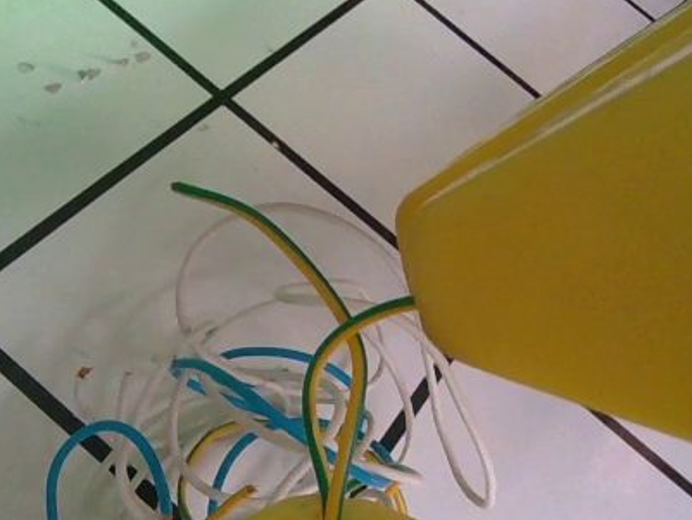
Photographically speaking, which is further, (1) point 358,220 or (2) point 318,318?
(1) point 358,220

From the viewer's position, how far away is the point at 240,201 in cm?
19.1

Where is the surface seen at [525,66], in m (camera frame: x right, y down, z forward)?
(0.069, -0.074, 0.270)

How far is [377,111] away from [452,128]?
0.028 m

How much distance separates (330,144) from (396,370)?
0.075 m

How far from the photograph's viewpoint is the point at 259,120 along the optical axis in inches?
8.20

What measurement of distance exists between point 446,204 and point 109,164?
0.457 ft

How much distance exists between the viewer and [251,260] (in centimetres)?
18.3

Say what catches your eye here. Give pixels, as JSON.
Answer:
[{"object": "yellow-green cable", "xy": [359, 372]}, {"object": "cables", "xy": [264, 389]}]

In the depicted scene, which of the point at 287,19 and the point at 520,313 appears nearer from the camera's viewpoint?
the point at 520,313

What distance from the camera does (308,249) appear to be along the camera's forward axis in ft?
0.628

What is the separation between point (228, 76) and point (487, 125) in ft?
0.303

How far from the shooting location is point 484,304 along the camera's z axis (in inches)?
2.50

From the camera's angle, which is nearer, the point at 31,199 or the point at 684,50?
the point at 684,50

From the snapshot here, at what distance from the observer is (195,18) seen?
0.219m

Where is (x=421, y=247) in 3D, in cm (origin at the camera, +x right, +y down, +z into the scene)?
(0.7, -0.1, 6.8)

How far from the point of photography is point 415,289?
7.0 cm

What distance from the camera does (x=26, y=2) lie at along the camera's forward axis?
198 millimetres
